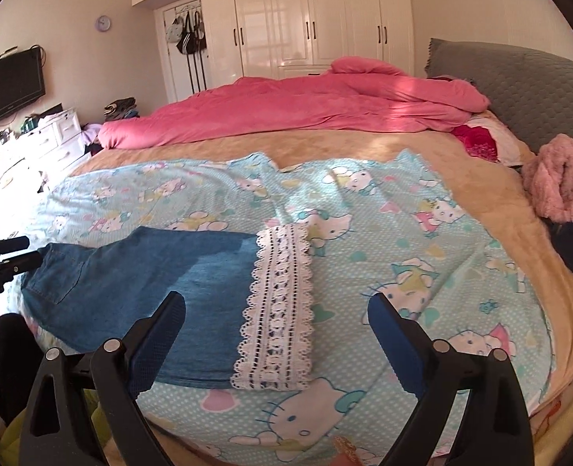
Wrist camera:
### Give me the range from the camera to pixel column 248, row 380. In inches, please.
7.2 inches

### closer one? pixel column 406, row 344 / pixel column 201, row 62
Pixel column 406, row 344

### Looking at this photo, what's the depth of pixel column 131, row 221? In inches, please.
16.5 inches

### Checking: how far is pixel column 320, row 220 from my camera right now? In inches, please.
14.5 inches

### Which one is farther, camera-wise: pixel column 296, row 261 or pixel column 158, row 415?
Pixel column 296, row 261

